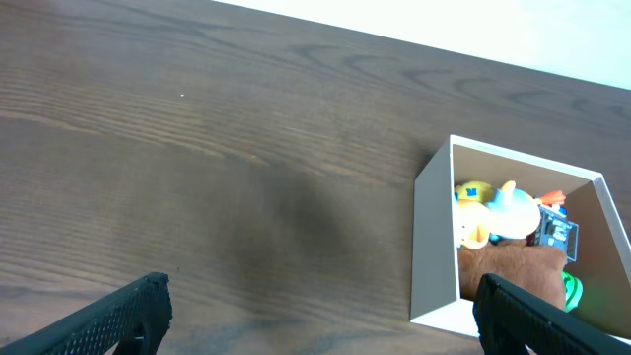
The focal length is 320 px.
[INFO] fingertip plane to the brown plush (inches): 6
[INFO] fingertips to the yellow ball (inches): 13
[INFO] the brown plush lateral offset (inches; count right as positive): 8
